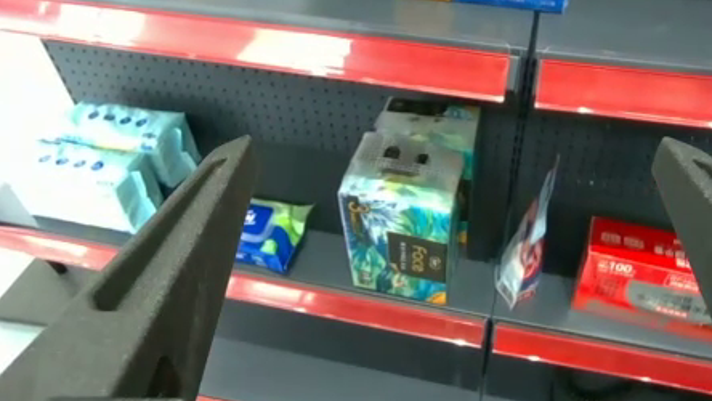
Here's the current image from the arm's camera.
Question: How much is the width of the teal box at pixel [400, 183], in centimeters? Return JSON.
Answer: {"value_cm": 13.7}

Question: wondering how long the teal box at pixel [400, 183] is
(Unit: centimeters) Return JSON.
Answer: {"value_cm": 21.2}

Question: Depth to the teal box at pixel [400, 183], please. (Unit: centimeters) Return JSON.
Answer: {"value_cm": 61.4}

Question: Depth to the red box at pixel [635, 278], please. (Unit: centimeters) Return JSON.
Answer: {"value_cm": 64.6}

